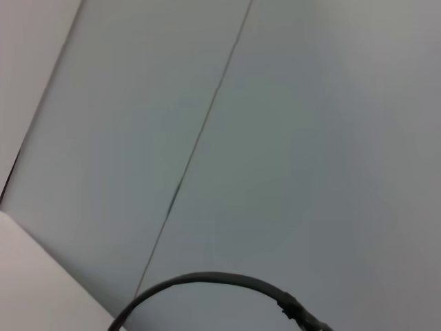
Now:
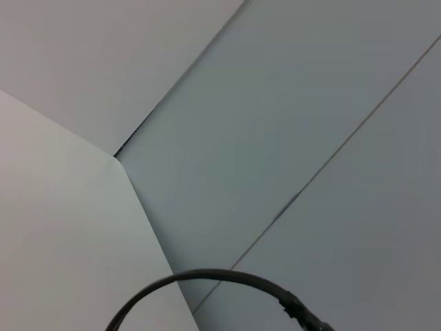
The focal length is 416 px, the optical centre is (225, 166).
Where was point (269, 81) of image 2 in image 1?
[123, 87]
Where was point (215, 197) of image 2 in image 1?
[109, 212]
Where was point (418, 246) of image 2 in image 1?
[283, 187]
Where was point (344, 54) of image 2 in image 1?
[179, 44]
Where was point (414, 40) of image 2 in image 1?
[230, 16]
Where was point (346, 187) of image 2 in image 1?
[217, 160]
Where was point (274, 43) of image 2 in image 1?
[115, 50]
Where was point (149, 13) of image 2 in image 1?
out of view
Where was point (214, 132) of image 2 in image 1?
[88, 151]
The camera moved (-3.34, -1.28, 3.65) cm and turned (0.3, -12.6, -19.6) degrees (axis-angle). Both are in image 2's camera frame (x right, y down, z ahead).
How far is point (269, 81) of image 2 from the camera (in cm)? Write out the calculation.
Same point in image 1: (123, 87)
Lens distortion: small
Corrected for the turn = (123, 87) rotated by (-0.3, 12.6, 19.6) degrees = (246, 77)
Shift in x = 246 - 269 = -23 px
Pixels from centre = 246 - 225 = 21 px
Depth = (focal length · move right - pixels from centre · move ahead) / shift = (416 · (-3.34) - 21 · 3.65) / (-23) = (-1389.44 - 76.65) / (-23) = -1466.09 / (-23) = 63.7 cm
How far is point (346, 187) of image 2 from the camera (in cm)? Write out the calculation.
Same point in image 1: (217, 160)
Lens distortion: small
Corrected for the turn = (217, 160) rotated by (-0.3, 12.6, 19.6) degrees = (310, 175)
Shift in x = 310 - 346 = -36 px
Pixels from centre = 310 - 225 = 85 px
Depth = (focal length · move right - pixels from centre · move ahead) / shift = (416 · (-3.34) - 85 · 3.65) / (-36) = (-1389.44 - 310.25) / (-36) = -1699.69 / (-36) = 47.2 cm
